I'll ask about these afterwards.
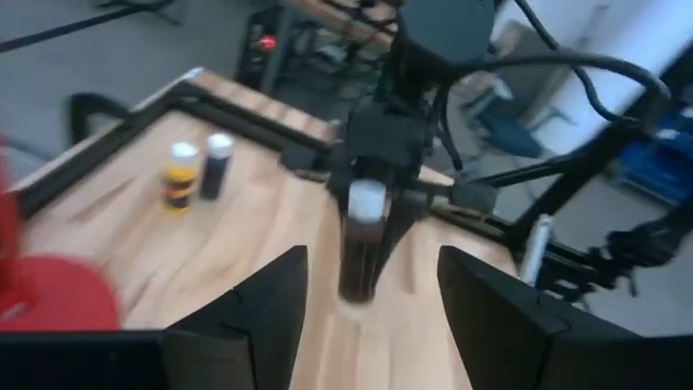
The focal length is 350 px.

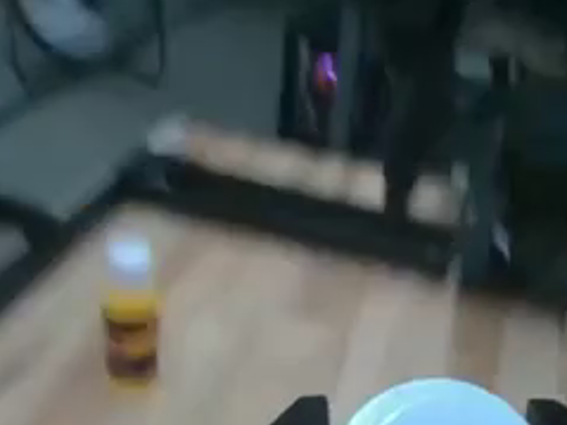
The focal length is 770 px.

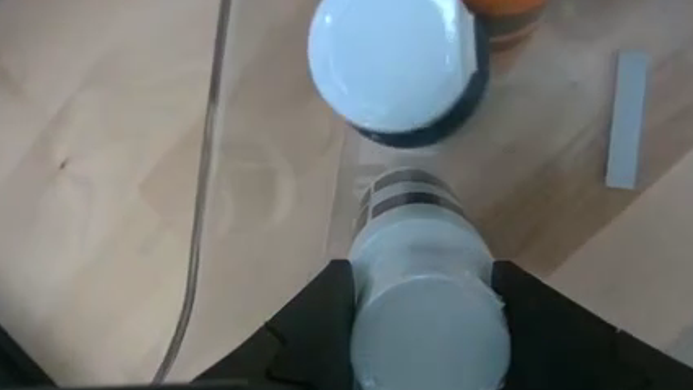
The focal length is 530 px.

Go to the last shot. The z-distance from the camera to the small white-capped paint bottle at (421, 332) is 83 millimetres.
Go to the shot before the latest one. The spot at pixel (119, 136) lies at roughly 2931 millimetres from the camera.
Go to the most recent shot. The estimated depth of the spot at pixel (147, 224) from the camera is 215 millimetres.
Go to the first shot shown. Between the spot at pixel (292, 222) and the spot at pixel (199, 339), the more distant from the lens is the spot at pixel (292, 222).
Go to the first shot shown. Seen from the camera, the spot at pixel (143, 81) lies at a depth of 2125 millimetres.
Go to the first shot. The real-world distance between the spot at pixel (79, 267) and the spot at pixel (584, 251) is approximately 959 millimetres.
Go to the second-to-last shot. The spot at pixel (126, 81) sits 3413 millimetres from the camera.
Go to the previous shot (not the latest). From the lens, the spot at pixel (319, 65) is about 2566 millimetres away.
